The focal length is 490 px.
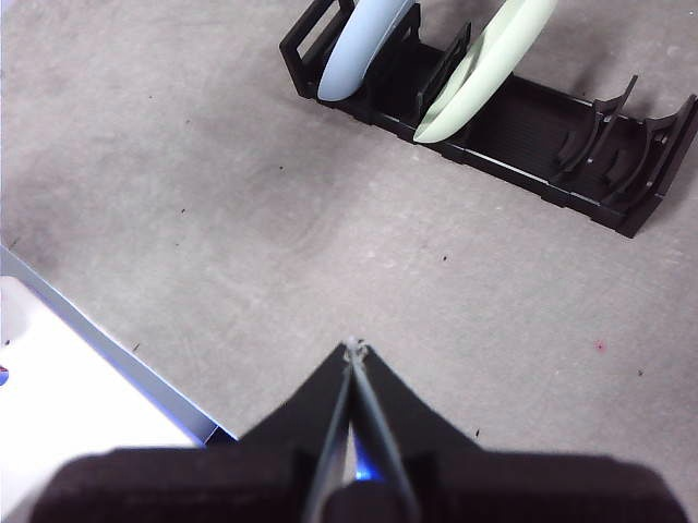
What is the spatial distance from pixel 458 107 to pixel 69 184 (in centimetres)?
47.6

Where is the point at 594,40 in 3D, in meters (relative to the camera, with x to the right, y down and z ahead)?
(0.267, -0.247, 0.556)

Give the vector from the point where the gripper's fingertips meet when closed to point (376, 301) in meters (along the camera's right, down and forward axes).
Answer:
(0.019, 0.015, 0.354)

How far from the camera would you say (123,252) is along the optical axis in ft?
1.824

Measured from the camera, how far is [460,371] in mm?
451

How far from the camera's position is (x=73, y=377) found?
51.4cm

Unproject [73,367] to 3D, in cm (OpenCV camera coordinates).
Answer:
(-29.8, 11.3, 51.8)

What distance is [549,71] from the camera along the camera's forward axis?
551 mm

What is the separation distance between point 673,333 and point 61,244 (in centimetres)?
64.1

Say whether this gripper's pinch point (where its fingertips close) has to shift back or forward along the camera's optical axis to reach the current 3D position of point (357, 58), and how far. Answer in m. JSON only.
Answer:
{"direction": "forward", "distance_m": 0.281}

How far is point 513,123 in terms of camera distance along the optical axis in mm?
525

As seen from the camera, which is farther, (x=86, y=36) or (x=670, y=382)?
(x=86, y=36)

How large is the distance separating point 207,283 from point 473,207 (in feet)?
0.956

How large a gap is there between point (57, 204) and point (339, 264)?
36.2 cm

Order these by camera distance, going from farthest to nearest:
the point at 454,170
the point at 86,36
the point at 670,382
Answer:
the point at 86,36
the point at 454,170
the point at 670,382

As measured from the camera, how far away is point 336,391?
0.101 m

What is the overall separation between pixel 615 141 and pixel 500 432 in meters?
0.309

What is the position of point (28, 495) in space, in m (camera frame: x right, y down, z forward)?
(-0.320, 0.230, 0.477)

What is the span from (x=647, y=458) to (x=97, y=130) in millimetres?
693

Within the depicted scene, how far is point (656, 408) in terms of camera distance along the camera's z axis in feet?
1.360

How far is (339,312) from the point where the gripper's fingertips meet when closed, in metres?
0.358

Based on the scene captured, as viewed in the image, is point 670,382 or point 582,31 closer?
point 670,382

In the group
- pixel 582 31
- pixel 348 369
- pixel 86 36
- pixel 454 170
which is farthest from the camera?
pixel 86 36

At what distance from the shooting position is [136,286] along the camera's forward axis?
0.538 metres

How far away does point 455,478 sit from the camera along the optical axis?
0.179ft

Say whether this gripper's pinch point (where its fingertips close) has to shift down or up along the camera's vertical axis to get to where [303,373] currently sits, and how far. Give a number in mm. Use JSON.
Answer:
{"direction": "down", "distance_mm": 84}

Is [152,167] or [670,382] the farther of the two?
[152,167]
